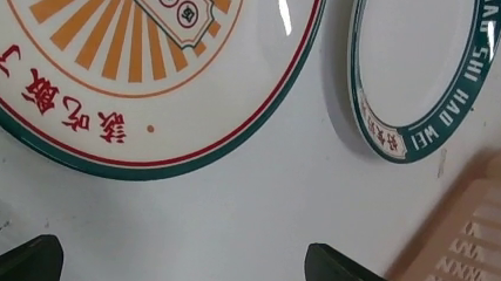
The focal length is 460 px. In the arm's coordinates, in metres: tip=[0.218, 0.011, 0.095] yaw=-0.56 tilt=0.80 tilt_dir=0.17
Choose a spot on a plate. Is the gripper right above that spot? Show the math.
Plate: at (130, 40)
Where the gripper would land: (70, 172)
Offset right in the picture: about 0.032 m
Offset up in the picture: about 0.059 m
Picture right, in the arm's axes = (cos(yaw), sin(yaw)) = (cos(-0.56), sin(-0.56)) = (0.847, -0.531)
Picture up, in the arm's axes = (-sin(yaw), cos(yaw)) = (0.531, 0.847)
Move = offset right * picture right + offset up * picture up = 0.032 * (0.847, -0.531) + 0.059 * (0.531, 0.847) = (0.058, 0.033) m
New position = tip + move = (0.218, 0.011) + (0.058, 0.033) = (0.276, 0.044) m
Distance to move = sqrt(0.058^2 + 0.033^2) = 0.067 m
Lined up (within 0.02 m)? 0.067 >= 0.02, so no
